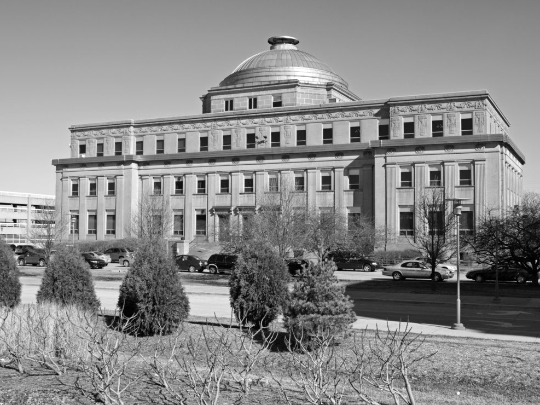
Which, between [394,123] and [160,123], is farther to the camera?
[160,123]

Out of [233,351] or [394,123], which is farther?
[394,123]

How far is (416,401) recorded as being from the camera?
961 centimetres

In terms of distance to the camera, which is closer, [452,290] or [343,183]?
[452,290]

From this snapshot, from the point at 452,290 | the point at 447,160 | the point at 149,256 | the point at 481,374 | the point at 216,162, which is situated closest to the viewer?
the point at 481,374

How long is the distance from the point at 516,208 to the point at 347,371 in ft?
107

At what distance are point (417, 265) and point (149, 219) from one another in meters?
31.0

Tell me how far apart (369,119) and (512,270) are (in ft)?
98.7

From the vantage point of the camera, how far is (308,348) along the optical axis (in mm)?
13575

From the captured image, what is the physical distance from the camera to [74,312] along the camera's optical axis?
14821 mm

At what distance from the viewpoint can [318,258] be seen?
48.3 feet

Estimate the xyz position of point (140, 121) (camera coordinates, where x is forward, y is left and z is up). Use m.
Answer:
(74.99, 16.59, 10.33)

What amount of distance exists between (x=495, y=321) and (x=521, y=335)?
141 inches

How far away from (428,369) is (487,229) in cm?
2585

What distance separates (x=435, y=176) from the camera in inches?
2343

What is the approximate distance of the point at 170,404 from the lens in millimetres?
8755

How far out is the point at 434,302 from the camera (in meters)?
27.3

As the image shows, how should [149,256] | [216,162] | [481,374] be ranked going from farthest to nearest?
[216,162]
[149,256]
[481,374]

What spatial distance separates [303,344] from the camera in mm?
13459

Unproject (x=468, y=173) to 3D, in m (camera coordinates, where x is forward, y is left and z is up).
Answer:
(58.62, -19.85, 2.94)

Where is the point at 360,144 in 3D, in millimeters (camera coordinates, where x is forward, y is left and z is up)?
(63093, -9792, 6283)

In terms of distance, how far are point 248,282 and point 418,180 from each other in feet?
154

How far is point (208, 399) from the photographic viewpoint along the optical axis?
885 centimetres
